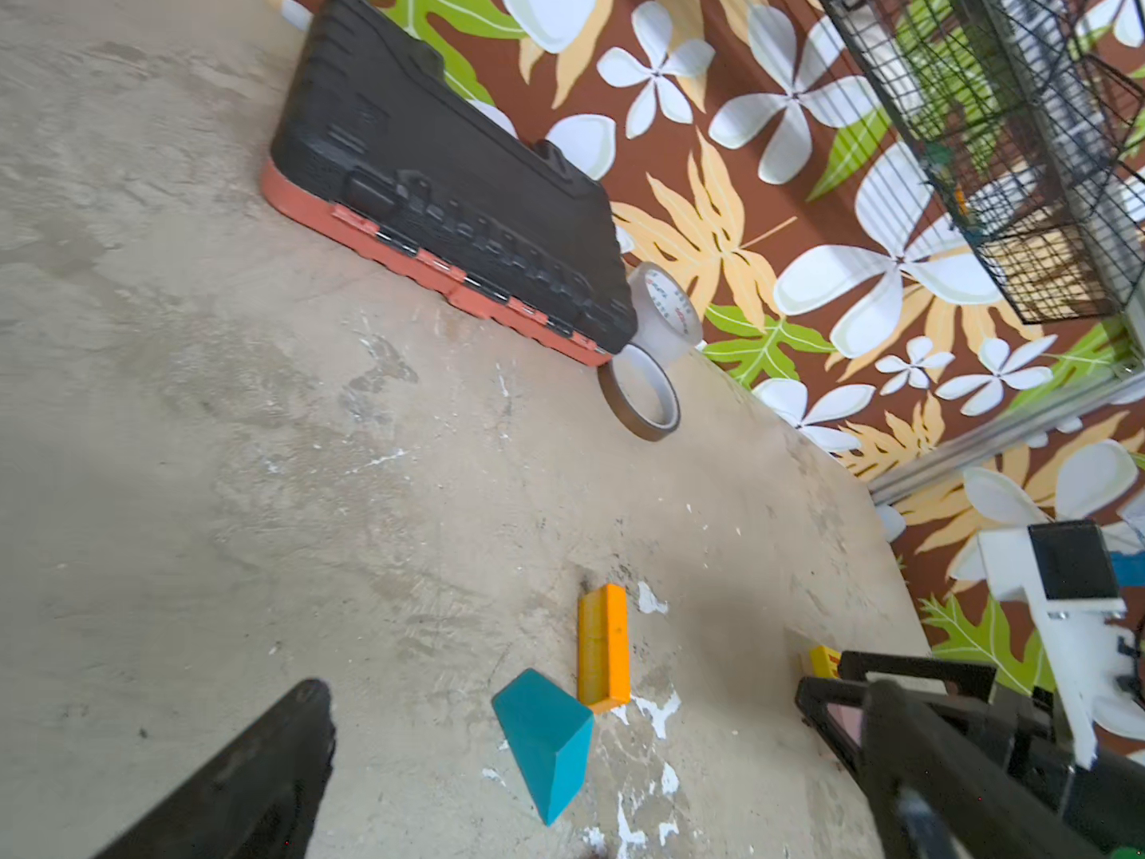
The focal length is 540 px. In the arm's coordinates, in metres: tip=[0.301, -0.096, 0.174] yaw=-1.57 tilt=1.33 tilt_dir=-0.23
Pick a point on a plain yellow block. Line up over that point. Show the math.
Plain yellow block: pixel (602, 606)
Spot straight below the gripper: (263, 847)
Offset right in the picture ≈ 0.132 m
Offset up in the picture ≈ 0.110 m
Picture right, in the arm's axes = (cos(yaw), sin(yaw)) = (cos(-1.57), sin(-1.57)) = (0.001, -1.000)
Picture up, in the arm's axes = (-sin(yaw), cos(yaw)) = (1.000, 0.001)
Move = offset right · picture right + offset up · picture up = 0.132 · (0.001, -1.000) + 0.110 · (1.000, 0.001) = (0.110, -0.132) m
New position = tip + move = (0.301, -0.096) + (0.110, -0.132) = (0.411, -0.228) m
Length of the move = √(0.110² + (-0.132)²) = 0.172 m
Already lined up (within 0.02 m)? 0.172 ≥ 0.02, so no
